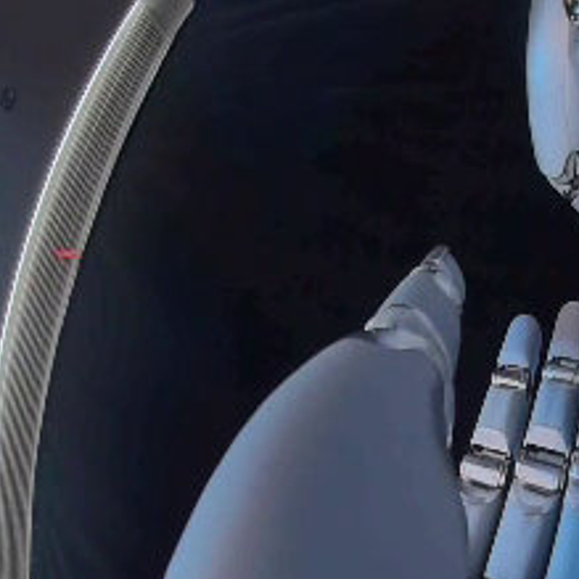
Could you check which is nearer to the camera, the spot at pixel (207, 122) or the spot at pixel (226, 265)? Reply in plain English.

It looks like the spot at pixel (226, 265) is nearer.

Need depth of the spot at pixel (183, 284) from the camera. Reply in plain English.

Around 0.939 m.

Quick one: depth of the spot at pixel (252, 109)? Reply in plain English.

The camera is 1.037 m from the spot at pixel (252, 109).

